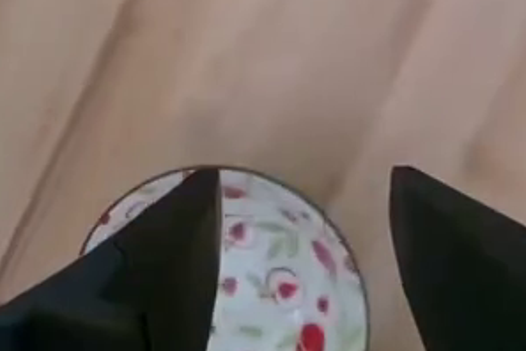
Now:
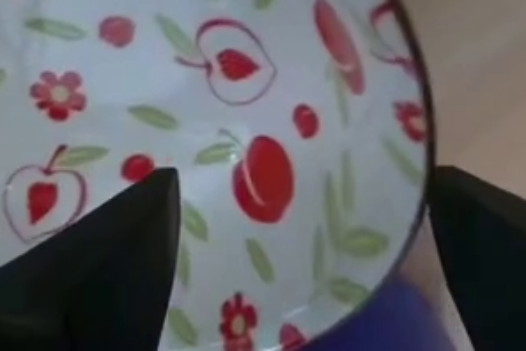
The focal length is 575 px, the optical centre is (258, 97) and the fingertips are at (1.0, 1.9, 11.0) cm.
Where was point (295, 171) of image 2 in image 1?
[324, 334]
